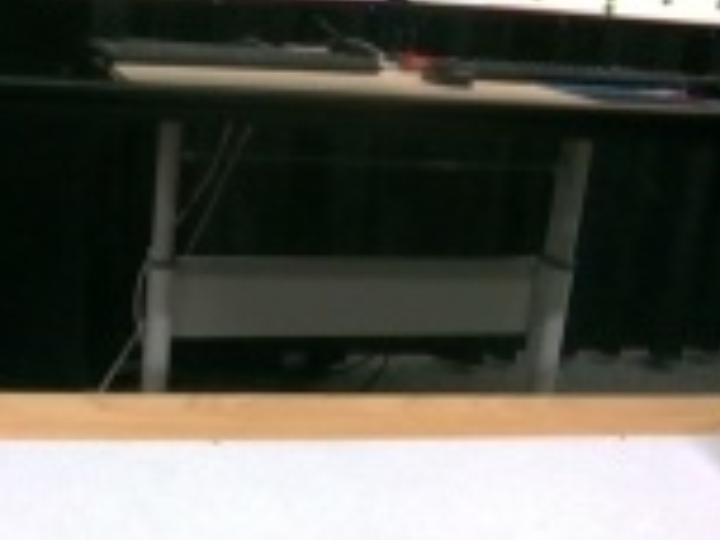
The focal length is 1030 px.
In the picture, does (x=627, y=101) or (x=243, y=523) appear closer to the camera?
(x=243, y=523)

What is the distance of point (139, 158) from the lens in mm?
2091

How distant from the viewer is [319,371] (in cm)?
220.6

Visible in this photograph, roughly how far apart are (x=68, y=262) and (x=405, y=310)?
0.684m

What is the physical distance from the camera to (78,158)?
1.997 meters

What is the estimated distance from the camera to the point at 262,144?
7.345 feet

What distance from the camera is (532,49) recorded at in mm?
2114

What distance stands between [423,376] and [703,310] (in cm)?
84.6

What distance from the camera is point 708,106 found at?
4.791 feet

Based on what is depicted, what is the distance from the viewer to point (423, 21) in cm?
203.9

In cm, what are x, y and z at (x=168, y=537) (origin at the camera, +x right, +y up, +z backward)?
(-7.3, -10.1, -38.0)

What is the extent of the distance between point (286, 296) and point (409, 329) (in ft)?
0.870

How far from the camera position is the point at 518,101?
4.153 ft

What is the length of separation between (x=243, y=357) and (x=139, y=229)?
0.347 metres

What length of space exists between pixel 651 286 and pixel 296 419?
2245mm

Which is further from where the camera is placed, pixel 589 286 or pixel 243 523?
pixel 589 286

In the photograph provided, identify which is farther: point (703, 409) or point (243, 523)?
point (703, 409)

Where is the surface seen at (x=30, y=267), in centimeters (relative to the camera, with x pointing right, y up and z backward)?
(-67.7, 0.5, -204.2)

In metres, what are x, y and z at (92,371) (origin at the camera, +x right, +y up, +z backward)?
(-0.563, -0.214, -2.103)

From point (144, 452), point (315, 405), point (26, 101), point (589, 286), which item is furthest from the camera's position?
point (589, 286)

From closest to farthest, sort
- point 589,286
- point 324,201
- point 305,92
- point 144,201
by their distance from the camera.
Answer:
point 305,92
point 144,201
point 324,201
point 589,286

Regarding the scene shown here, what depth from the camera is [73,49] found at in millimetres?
1936

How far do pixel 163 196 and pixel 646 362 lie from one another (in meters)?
1.522
